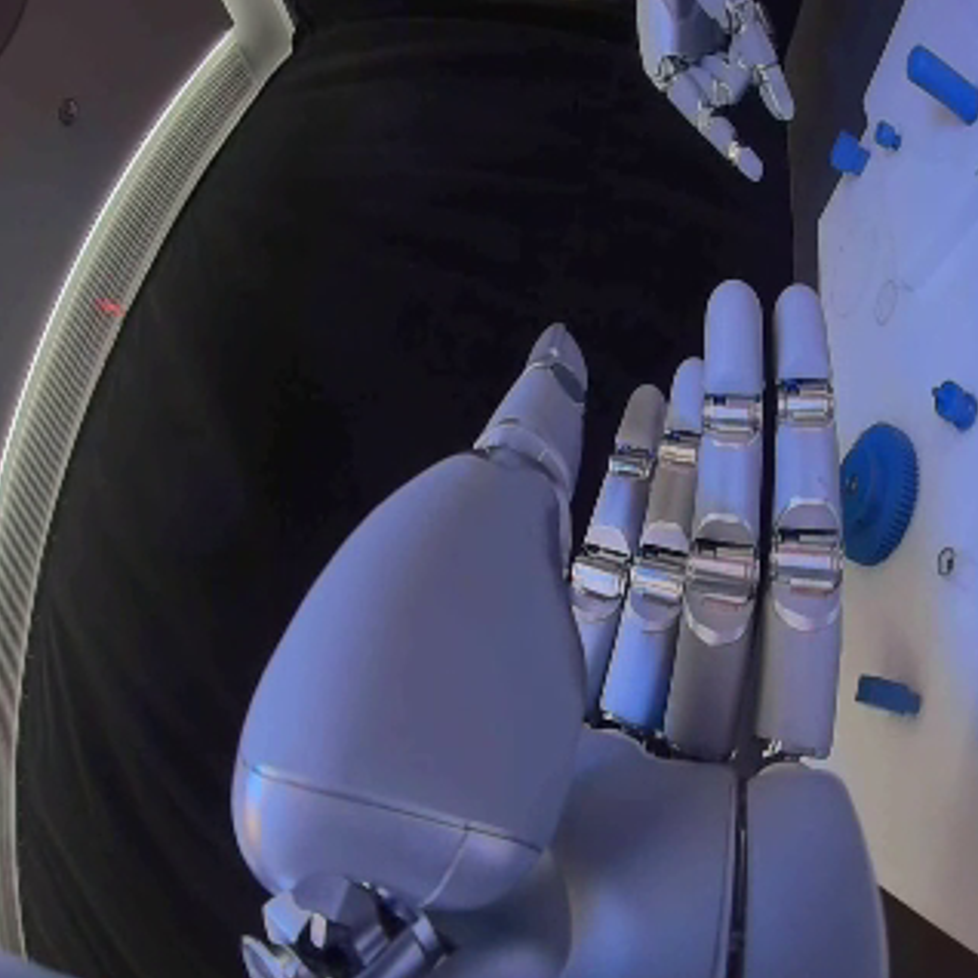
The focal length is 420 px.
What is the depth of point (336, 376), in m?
0.699
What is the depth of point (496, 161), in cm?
76.1
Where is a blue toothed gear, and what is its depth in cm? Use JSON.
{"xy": [878, 475], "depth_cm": 16.3}
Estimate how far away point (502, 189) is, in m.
0.742
